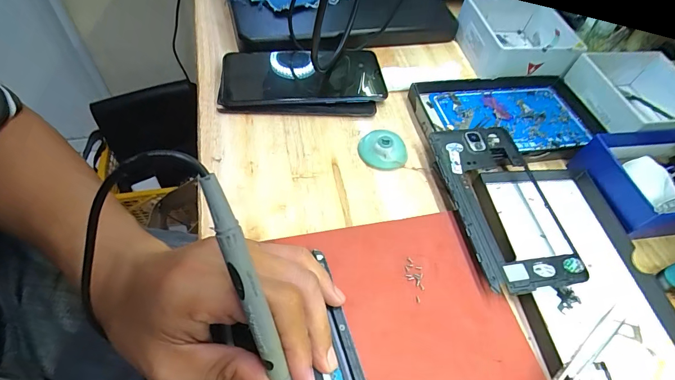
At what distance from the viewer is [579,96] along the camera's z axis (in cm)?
37.0

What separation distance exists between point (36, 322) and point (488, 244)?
407 mm

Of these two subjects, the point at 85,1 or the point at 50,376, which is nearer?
the point at 50,376

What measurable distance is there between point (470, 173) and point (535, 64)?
175 mm

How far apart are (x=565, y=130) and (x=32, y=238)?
1.488 ft

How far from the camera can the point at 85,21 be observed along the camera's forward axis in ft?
2.954

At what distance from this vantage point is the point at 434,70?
1.273ft

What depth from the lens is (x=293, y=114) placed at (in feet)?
1.125

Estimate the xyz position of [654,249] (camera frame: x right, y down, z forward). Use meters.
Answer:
(0.260, 0.049, 0.296)

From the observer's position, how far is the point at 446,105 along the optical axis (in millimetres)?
356

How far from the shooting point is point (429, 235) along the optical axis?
27.1 cm

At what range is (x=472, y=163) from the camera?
298 millimetres

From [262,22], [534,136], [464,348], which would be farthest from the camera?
[262,22]

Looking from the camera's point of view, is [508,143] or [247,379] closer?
[247,379]

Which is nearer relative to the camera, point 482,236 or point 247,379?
point 247,379

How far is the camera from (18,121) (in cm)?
29.2

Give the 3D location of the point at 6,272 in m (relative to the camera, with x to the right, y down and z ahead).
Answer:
(-0.307, 0.077, 0.335)

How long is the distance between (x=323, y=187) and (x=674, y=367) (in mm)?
269

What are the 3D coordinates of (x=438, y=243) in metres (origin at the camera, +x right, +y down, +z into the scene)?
(0.074, 0.039, 0.266)

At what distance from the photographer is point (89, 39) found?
0.916 m

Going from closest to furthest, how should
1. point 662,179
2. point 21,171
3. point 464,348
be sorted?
point 464,348 → point 21,171 → point 662,179

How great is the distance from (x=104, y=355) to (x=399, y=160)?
341mm

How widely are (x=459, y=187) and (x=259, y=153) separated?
17.0 centimetres
